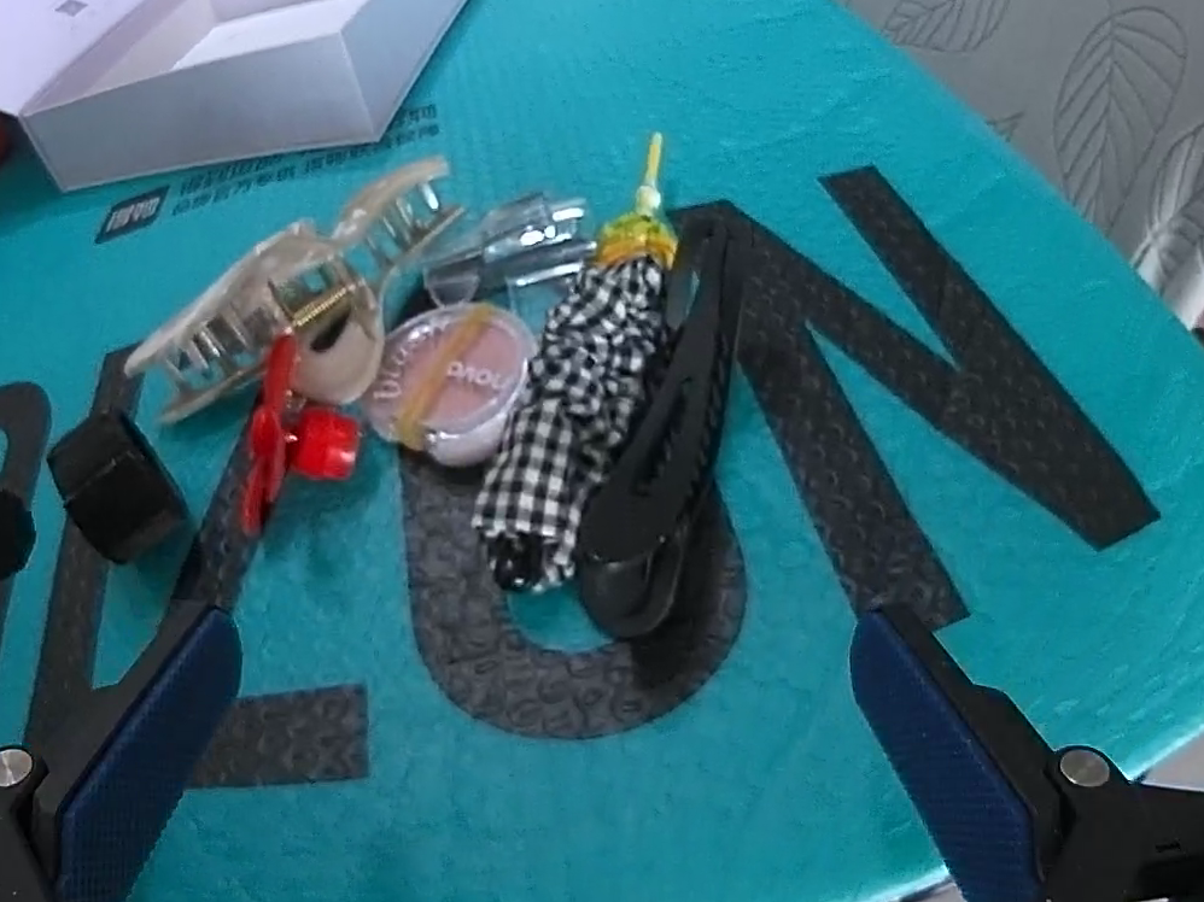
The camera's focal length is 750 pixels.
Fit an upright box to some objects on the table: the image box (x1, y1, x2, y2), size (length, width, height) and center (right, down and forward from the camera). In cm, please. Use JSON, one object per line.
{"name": "black hair clip", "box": [577, 217, 743, 639], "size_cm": [10.6, 2.0, 3.4], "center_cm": [1.9, -0.9, 18.1]}
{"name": "red plastic clip", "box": [239, 334, 361, 538], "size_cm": [4.7, 2.6, 2.9], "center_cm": [-8.0, 0.1, 18.8]}

